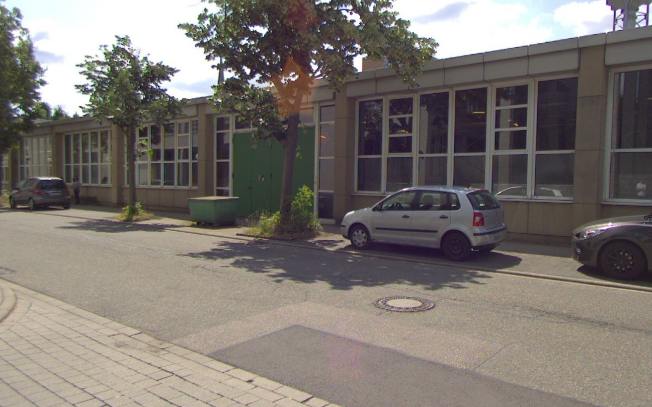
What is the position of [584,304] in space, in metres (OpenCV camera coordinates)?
(3.35, 1.26, 6.25)

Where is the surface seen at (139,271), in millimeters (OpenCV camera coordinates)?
(-3155, 1114, 8371)

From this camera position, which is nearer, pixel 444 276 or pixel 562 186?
pixel 444 276

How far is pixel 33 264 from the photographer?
8.75m

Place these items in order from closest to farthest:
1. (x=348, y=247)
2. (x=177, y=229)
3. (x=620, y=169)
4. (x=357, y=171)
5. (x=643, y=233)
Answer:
(x=643, y=233) → (x=348, y=247) → (x=620, y=169) → (x=177, y=229) → (x=357, y=171)

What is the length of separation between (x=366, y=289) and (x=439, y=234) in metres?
3.79

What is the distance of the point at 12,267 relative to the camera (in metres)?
8.51

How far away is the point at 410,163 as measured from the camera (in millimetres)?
15248

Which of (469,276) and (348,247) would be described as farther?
(348,247)

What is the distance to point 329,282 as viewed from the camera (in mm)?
7355

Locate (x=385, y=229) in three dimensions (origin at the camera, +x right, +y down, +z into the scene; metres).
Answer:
(1.35, 0.57, 10.92)

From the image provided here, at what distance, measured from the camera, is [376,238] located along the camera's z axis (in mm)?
11259

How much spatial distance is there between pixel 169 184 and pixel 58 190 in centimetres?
609

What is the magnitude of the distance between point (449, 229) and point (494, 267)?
144 centimetres

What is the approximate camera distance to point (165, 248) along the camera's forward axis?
1065cm

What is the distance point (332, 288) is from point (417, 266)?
8.74 feet

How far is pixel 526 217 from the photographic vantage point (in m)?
12.9

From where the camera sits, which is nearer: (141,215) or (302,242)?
(302,242)

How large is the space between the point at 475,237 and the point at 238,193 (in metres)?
12.8

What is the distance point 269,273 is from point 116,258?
3.38 meters

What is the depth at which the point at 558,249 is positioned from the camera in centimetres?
1082

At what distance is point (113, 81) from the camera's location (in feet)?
58.2

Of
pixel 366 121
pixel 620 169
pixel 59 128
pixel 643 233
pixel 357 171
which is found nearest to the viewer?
pixel 643 233
